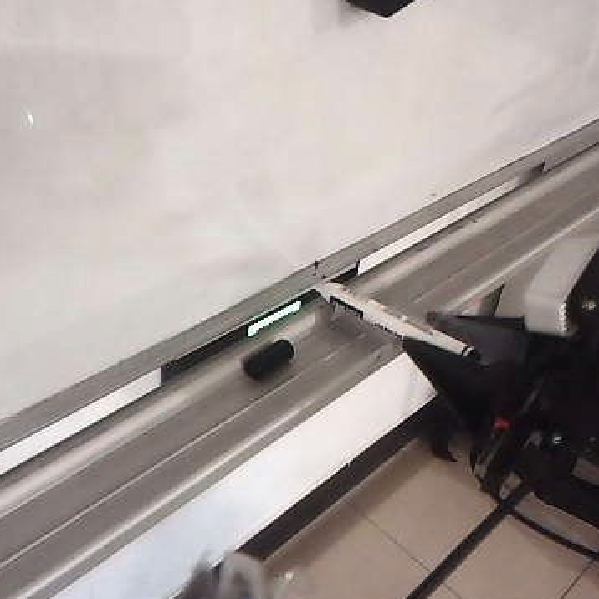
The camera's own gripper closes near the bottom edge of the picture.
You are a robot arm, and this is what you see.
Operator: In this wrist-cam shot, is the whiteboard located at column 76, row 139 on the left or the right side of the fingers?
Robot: left
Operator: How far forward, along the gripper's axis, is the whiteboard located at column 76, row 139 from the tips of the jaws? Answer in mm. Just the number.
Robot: 244
